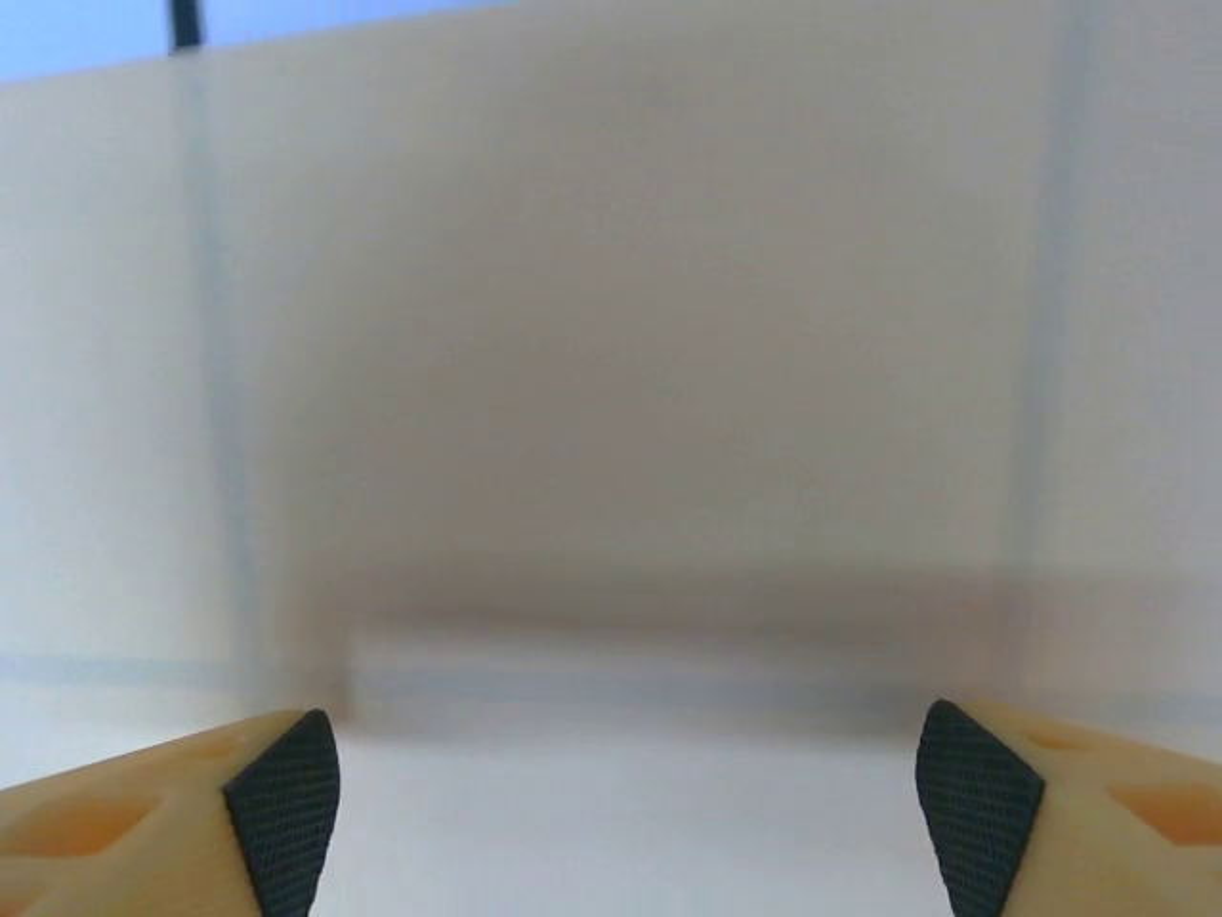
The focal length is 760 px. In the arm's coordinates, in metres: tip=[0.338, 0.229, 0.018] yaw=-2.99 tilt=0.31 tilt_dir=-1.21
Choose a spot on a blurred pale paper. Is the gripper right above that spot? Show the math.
Blurred pale paper: pixel (629, 824)
Going straight down, the gripper lands at: (630, 709)
Error right in the picture ~ 0.000 m
Error up in the picture ~ -0.018 m
Picture right, in the arm's axes = (cos(yaw), sin(yaw)) = (cos(-2.99), sin(-2.99)) = (-0.989, -0.151)
Picture up, in the arm's axes = (-sin(yaw), cos(yaw)) = (0.151, -0.989)
Move = error right * picture right + error up * picture up = 0.000 * (-0.989, -0.151) + (-0.018) * (0.151, -0.989) = (-0.003, 0.018) m
New position = tip + move = (0.338, 0.229) + (-0.003, 0.018) = (0.335, 0.247) m
Length of the move = sqrt((-0.003)**2 + 0.018**2) = 0.018 m
Lined up (within 0.02 m)? 0.018 < 0.02, so yes
